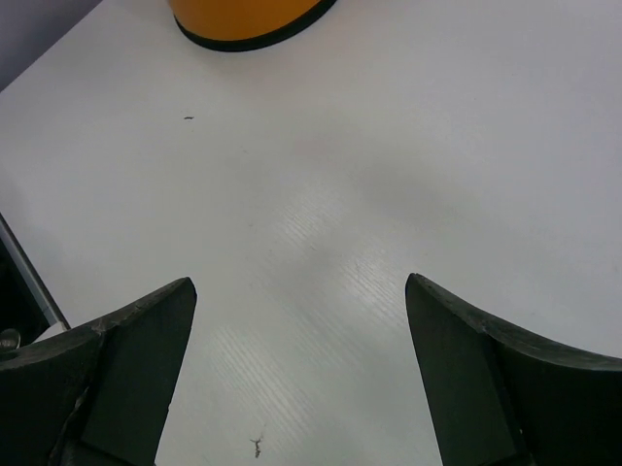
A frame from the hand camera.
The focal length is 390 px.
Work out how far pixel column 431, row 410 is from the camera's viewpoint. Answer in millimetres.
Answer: Pixel column 431, row 410 is at a depth of 117 mm.
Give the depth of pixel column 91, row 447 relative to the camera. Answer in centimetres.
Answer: In this image, the depth of pixel column 91, row 447 is roughly 8.1 cm.
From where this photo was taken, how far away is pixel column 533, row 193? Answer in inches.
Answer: Pixel column 533, row 193 is at a depth of 11.9 in.
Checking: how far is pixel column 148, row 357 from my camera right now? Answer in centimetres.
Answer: From where the picture was taken, pixel column 148, row 357 is about 10.8 cm away.
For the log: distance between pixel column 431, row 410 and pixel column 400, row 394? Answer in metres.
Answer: The 3D distance between pixel column 431, row 410 and pixel column 400, row 394 comes to 0.171 m.
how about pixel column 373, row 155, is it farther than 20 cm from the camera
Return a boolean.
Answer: True
